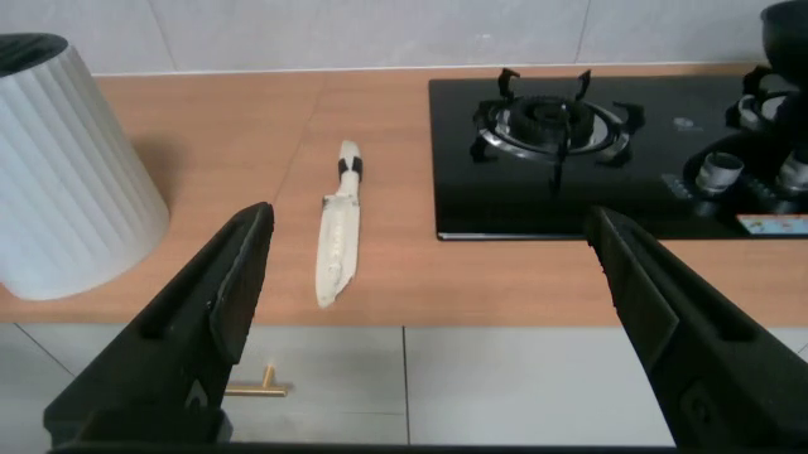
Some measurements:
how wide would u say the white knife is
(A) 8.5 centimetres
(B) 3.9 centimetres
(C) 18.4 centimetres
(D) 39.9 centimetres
B

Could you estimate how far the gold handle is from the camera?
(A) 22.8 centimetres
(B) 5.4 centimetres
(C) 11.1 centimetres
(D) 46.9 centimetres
D

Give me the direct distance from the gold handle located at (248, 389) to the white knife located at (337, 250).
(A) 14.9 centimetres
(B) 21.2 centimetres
B

